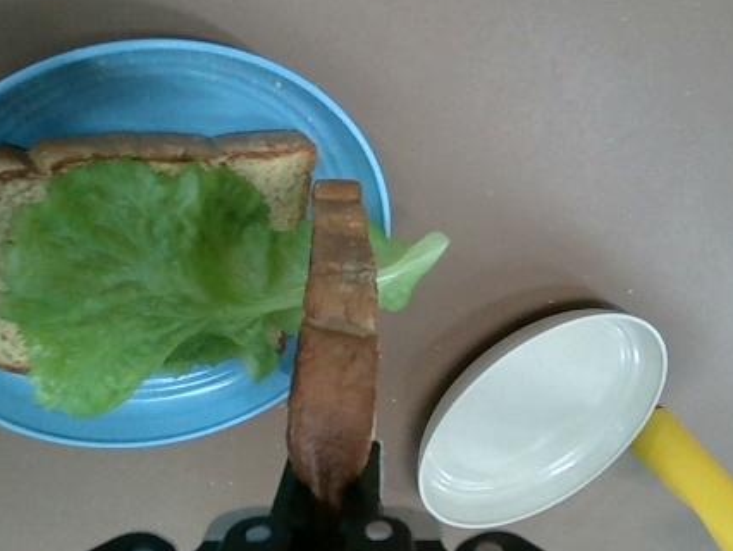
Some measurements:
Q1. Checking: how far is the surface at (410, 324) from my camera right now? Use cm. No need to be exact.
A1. About 40cm from the camera.

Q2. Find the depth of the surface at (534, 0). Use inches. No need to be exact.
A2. I'd estimate 12in.

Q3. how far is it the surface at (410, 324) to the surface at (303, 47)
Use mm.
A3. They're about 182mm apart.

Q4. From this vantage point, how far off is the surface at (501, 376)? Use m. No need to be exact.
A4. Around 0.45m.

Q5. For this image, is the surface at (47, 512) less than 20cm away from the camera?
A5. No

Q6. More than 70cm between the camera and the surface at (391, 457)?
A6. No

